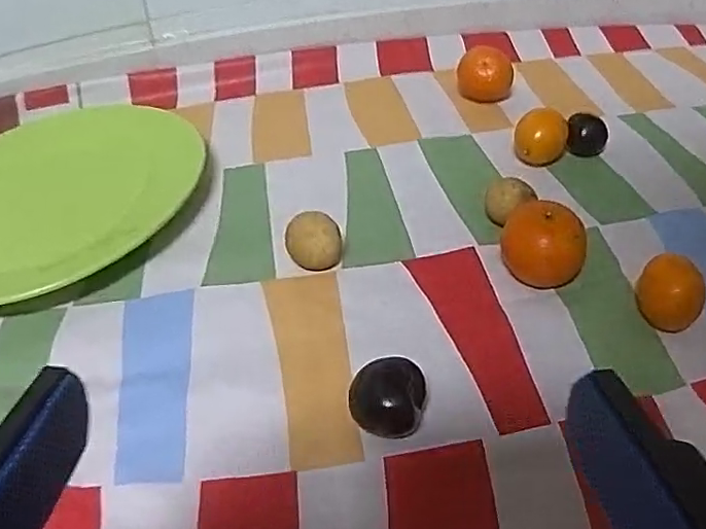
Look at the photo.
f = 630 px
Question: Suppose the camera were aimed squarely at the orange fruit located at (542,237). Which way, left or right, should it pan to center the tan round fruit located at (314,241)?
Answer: left

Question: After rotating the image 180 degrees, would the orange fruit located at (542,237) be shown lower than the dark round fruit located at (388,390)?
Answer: yes

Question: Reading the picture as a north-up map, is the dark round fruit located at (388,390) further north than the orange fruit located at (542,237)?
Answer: no

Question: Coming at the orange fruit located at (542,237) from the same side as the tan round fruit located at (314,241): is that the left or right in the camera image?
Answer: left

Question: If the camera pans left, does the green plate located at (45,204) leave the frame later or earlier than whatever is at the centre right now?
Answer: later

